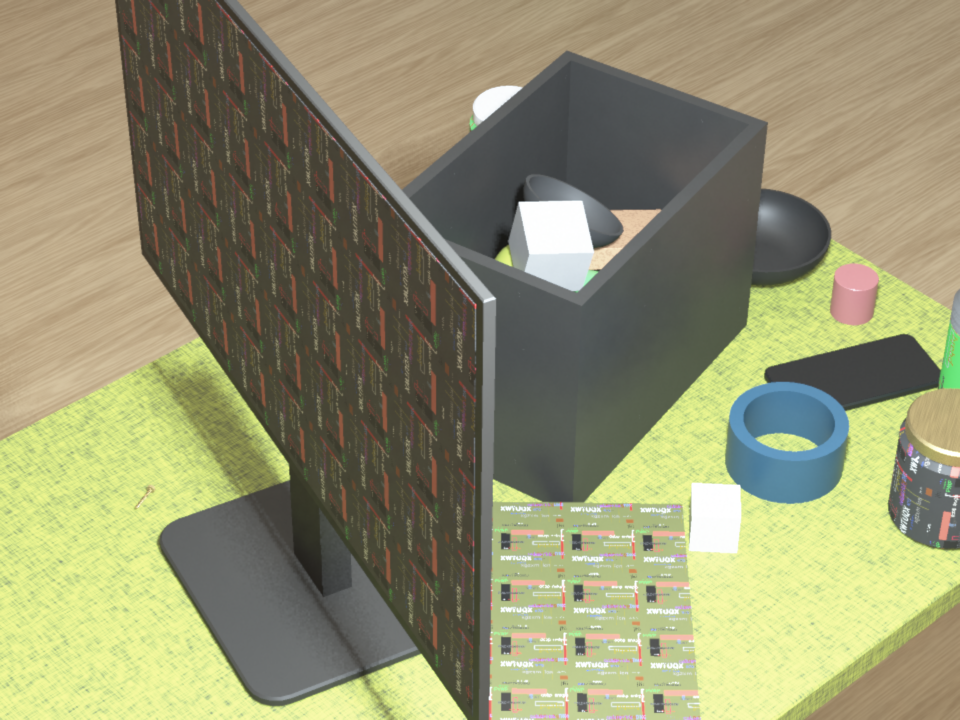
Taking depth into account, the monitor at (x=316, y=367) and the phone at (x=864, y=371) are sixty-one centimetres apart.
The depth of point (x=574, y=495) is one hundred ninety-two centimetres.
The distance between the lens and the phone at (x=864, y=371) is two hundred six centimetres.
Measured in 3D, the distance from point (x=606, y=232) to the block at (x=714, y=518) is twenty-eight centimetres.
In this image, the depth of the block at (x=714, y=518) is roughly one hundred eighty-eight centimetres.
